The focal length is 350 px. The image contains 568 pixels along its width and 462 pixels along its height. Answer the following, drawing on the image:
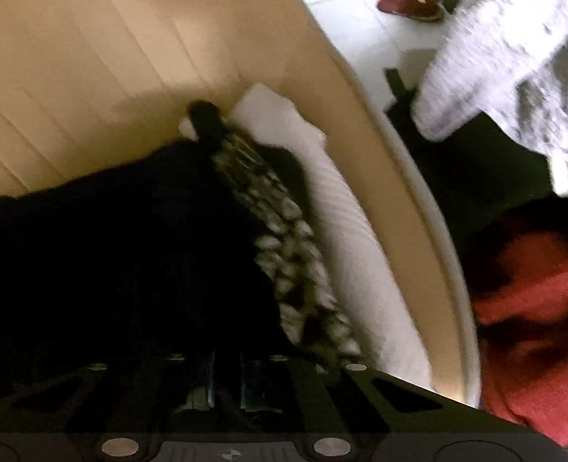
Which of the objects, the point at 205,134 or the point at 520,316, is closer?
the point at 520,316

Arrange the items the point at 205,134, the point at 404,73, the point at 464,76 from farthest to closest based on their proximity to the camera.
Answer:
1. the point at 404,73
2. the point at 205,134
3. the point at 464,76

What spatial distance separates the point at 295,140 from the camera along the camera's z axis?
21.7 centimetres

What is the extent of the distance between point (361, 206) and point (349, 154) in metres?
0.033

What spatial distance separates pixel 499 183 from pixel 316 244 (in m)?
0.138

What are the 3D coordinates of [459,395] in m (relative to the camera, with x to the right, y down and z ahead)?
(0.090, 0.078, 0.149)

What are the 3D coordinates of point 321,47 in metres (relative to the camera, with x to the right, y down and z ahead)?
(0.032, -0.137, 0.245)

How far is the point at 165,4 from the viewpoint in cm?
24.4

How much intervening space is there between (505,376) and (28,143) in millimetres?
470

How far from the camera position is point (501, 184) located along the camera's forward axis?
0.209 meters

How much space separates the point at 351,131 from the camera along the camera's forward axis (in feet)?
0.695

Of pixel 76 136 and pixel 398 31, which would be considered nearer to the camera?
pixel 76 136

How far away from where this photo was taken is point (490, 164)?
218mm

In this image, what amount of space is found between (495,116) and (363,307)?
166 mm

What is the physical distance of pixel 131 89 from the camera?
11.92 inches

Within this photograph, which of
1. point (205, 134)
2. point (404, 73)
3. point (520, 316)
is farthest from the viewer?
point (404, 73)

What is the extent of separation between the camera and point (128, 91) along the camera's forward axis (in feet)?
0.996

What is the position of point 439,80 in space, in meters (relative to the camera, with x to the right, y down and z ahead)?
(0.124, -0.116, 0.245)

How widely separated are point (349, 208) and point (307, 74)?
11.7 centimetres

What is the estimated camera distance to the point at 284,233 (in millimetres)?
191

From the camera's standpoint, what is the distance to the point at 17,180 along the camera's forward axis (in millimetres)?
343

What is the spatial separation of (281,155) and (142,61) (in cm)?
17.4
